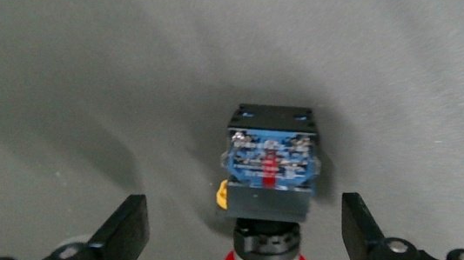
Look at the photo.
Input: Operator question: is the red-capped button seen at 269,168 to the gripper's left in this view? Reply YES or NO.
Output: NO
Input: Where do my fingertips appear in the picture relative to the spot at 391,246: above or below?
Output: above
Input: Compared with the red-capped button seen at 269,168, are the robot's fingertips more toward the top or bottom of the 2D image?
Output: bottom
